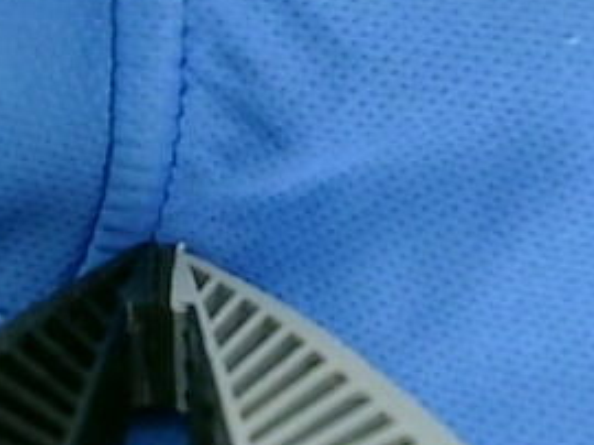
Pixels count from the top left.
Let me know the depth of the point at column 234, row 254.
126 mm.
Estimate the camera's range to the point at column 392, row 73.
124 mm.
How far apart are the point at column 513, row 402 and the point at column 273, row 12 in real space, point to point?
56 mm.
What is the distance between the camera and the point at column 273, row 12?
122 mm.
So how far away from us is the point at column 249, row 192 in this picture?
125 mm.
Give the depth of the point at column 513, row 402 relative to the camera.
130 mm.
